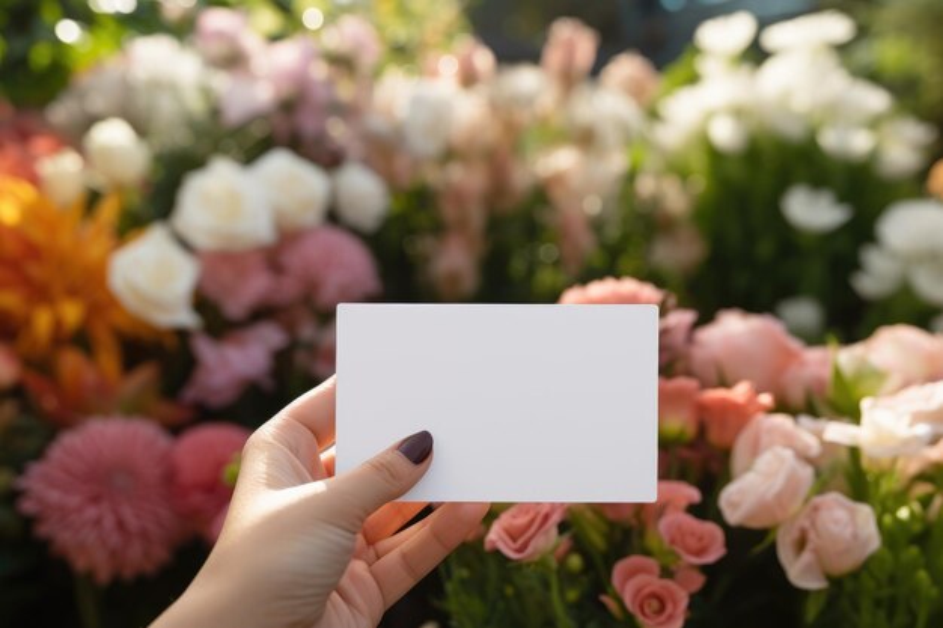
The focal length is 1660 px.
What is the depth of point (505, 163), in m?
1.377
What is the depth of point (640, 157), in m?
1.499
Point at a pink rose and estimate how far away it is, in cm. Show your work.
Position in the image: (743, 350)
Edge pixels: (690, 350), (802, 351)
Size in pixels = √((802 - 690)² + (351 - 350)²) = 112 px
Actual size ≈ 6.1 cm
Depth = focal length × actual size / size in pixels = 1660 × 6.1 / 112 = 90.4 cm
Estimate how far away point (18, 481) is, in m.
1.045
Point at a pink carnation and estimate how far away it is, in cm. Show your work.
Position in the image: (106, 499)
Edge pixels: (82, 425), (131, 577)
Size in pixels = √((131 - 82)² + (577 - 425)²) = 160 px
Actual size ≈ 10.0 cm
Depth = focal length × actual size / size in pixels = 1660 × 10.0 / 160 = 103.8 cm
